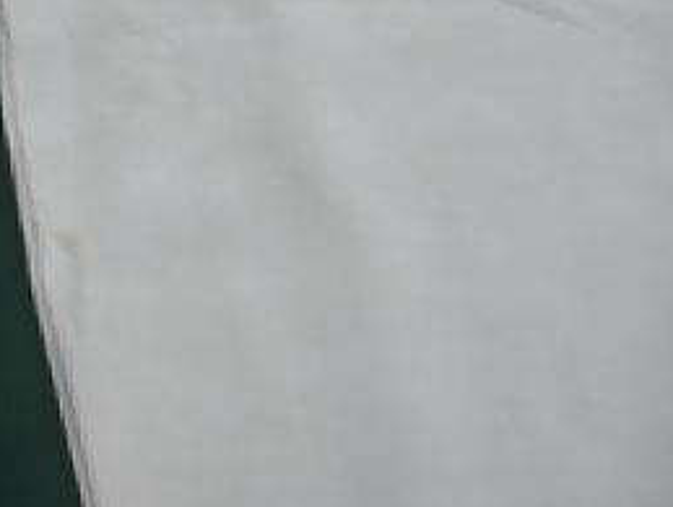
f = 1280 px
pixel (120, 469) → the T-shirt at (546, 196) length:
11 cm
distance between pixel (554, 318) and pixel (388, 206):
4 cm
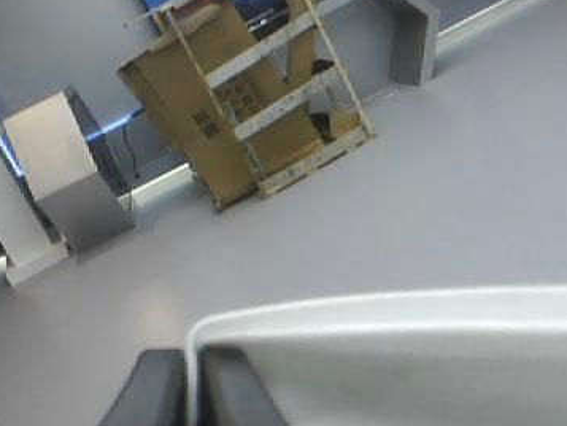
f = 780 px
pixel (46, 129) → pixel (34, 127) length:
8 cm
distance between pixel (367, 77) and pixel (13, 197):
246 cm
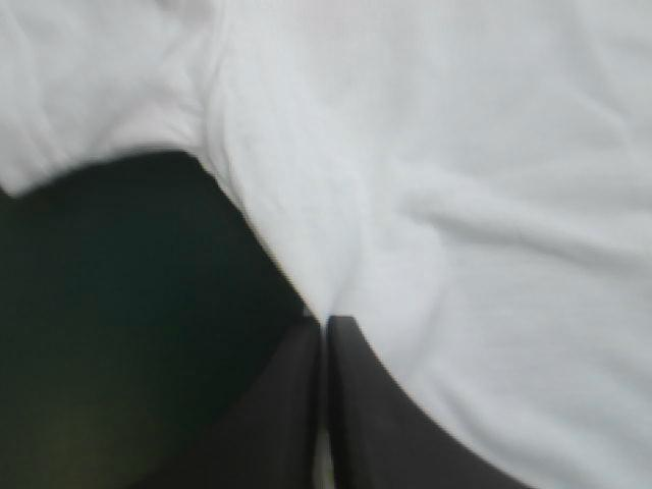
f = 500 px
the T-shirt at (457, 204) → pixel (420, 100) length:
4 cm
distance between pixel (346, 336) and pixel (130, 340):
10 cm
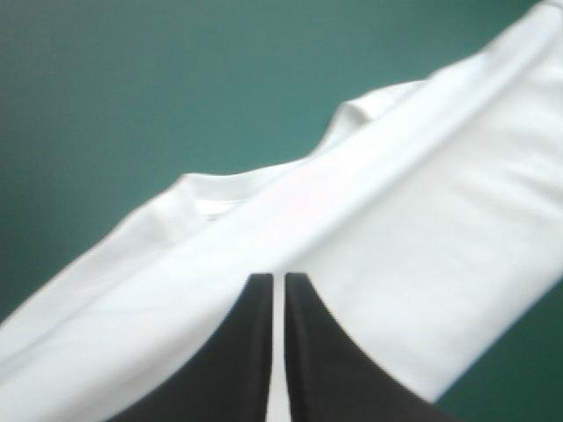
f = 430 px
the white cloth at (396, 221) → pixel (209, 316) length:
13 cm
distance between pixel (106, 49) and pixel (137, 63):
2 cm
